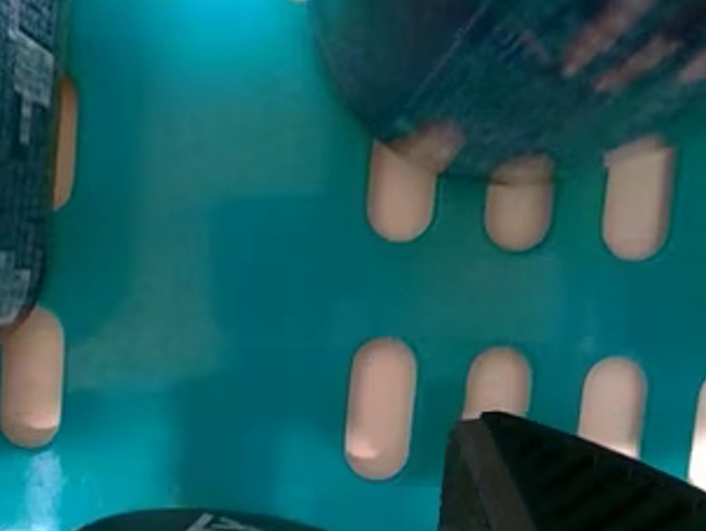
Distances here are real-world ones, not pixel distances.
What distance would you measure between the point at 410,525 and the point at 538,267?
4.5 cm

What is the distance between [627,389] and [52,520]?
95 mm

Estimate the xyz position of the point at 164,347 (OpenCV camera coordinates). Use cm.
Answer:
(-3.0, 1.3, 14.3)

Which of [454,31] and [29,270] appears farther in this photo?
[29,270]

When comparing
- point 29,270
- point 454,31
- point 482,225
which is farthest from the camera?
point 482,225

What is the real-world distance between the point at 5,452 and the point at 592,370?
0.311ft

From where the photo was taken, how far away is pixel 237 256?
0.144 metres

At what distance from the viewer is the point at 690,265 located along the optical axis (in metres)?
0.148

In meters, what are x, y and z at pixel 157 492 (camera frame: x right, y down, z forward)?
(-0.032, 0.037, 0.143)

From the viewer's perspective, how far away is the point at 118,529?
11.1 cm

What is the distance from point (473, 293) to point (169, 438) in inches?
2.10

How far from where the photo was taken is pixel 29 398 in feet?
0.464

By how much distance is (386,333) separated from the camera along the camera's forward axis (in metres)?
0.146

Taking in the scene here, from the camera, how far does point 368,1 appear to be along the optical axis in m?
0.092

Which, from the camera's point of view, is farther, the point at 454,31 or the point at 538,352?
the point at 538,352

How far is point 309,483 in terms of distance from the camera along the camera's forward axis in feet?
0.475

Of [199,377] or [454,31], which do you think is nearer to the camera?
[454,31]

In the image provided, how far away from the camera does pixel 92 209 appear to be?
142mm

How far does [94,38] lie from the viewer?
5.59 inches

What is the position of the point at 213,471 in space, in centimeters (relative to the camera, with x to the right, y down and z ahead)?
(-2.2, 3.3, 14.4)

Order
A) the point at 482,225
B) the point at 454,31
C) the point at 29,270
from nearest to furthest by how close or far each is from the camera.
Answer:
the point at 454,31
the point at 29,270
the point at 482,225

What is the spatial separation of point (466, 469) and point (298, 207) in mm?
52

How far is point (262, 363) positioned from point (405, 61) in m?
0.062
